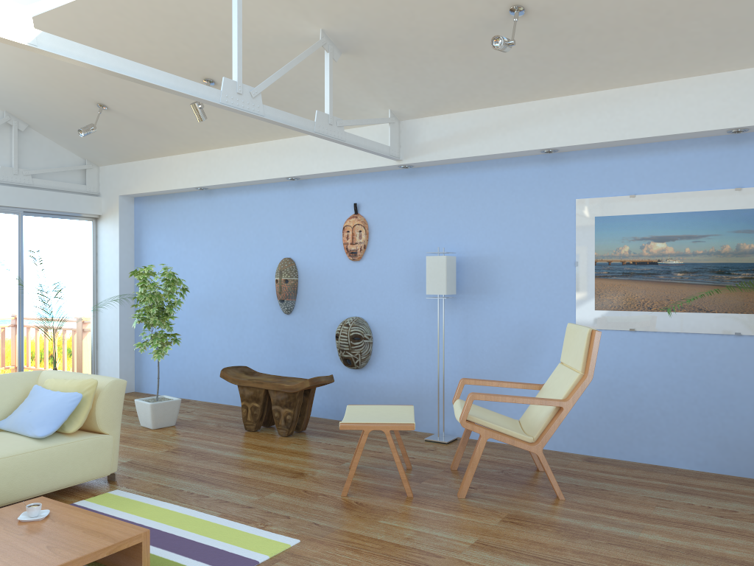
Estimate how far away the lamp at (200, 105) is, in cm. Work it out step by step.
Endpoints: (207, 77), (198, 121)
Physical size ~ 36.4 cm
Apparent size = sqrt((207 - 198)**2 + (121 - 77)**2) = 45 px
Focal length ~ 650 px
Distance = focal length * physical size / apparent size = 650 * 36.4 / 45 = 525.8 cm
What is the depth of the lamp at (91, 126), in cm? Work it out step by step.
Endpoints: (105, 105), (80, 137)
Physical size ~ 37.1 cm
Apparent size = sqrt((105 - 80)**2 + (137 - 105)**2) = 41 px
Distance = focal length * physical size / apparent size = 650 * 37.1 / 41 = 588.2 cm
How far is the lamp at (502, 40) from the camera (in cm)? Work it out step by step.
Endpoints: (523, 7), (497, 50)
Physical size ~ 29.8 cm
Apparent size = sqrt((523 - 497)**2 + (50 - 7)**2) = 50 px
Distance = focal length * physical size / apparent size = 650 * 29.8 / 50 = 387.4 cm
